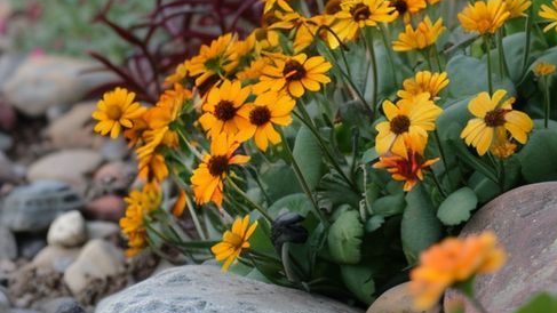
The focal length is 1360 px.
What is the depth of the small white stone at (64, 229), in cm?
289.8
